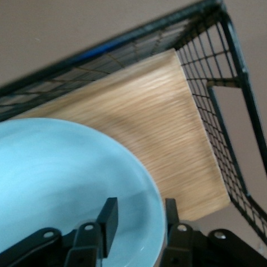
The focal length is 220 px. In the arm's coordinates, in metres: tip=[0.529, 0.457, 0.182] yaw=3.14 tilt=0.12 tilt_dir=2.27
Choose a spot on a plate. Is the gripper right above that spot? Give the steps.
Plate: pixel (59, 176)
Spot straight below the gripper: (142, 198)
Error right in the picture ≈ -0.068 m
Error up in the picture ≈ 0.021 m
Picture right, in the arm's axes = (cos(yaw), sin(yaw)) = (cos(3.14), sin(3.14)) = (-1.000, 0.002)
Picture up, in the arm's axes = (-sin(yaw), cos(yaw)) = (-0.002, -1.000)
Move = error right * picture right + error up * picture up = -0.068 * (-1.000, 0.002) + 0.021 * (-0.002, -1.000) = (0.068, -0.021) m
New position = tip + move = (0.529, 0.457) + (0.068, -0.021) = (0.597, 0.436) m
Distance to move = sqrt(0.068^2 + (-0.021)^2) = 0.071 m
Lined up (within 0.02 m)? 0.071 >= 0.02, so no
